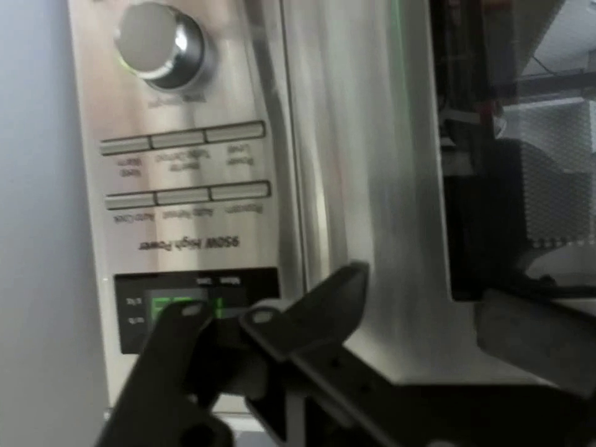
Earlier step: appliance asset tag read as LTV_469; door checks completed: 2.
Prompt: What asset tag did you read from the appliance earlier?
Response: The asset tag was LTV_469.

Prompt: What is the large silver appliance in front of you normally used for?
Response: Heating or cooking food

Prompt: Estimate the distance from the camera to the knob at (159, 46). (Unit: centimetres) Just the number.
Response: 15.6

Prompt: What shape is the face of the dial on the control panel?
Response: Round

Prompt: Say which is nearer to the lens: point (456, 88) or point (117, 171).
Response: point (456, 88)

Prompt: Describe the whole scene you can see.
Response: A silver microwave with a dark glass door fills most of the view, and it appears upside down. Its control panel, with a dial, rows of buttons and a green-lit display, is on the left beside a plain pale surface. Dark, blurry gripper parts cover the bottom of the view.

Prompt: Order point (241, 233) and point (332, 308) by distance to the camera: which is closest?
Response: point (332, 308)

